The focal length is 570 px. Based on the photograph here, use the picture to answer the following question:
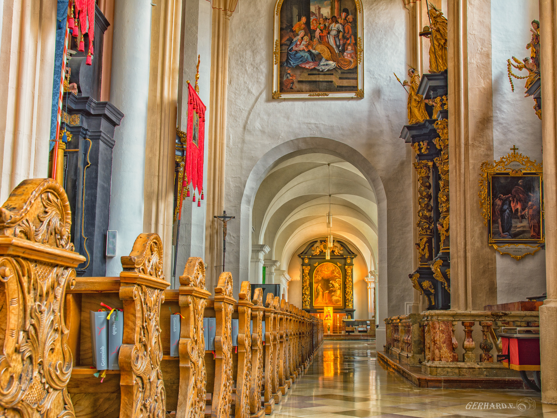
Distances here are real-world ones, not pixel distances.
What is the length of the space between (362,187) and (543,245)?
12.7 metres

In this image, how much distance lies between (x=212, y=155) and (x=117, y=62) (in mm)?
6264

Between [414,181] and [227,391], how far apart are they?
31.1 feet

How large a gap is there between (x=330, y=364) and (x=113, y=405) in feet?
27.1

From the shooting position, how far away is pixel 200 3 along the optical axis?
42.6ft

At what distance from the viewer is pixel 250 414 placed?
4230mm

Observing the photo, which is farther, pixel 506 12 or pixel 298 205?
pixel 298 205

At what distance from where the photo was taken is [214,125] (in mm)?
13878

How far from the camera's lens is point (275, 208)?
2080 centimetres

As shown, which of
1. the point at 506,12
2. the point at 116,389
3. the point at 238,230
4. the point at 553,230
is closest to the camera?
the point at 116,389

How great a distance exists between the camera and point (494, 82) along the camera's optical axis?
8.32m

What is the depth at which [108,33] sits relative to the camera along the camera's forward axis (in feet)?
25.9

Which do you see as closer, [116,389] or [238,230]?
[116,389]

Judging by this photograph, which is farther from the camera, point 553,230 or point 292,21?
point 292,21

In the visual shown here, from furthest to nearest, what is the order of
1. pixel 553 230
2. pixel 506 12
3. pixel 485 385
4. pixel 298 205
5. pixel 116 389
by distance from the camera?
1. pixel 298 205
2. pixel 506 12
3. pixel 485 385
4. pixel 553 230
5. pixel 116 389

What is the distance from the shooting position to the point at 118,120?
23.9 ft

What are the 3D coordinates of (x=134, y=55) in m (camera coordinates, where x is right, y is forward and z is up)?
(-1.89, 7.53, 2.01)

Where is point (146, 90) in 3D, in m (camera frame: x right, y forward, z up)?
(-1.78, 7.77, 1.60)

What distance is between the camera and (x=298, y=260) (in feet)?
109

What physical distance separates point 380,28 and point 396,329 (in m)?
7.52

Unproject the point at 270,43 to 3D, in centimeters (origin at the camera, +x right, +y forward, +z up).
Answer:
(-19, 1444, 416)

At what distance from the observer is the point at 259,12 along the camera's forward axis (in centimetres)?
1459

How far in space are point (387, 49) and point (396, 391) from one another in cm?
1010
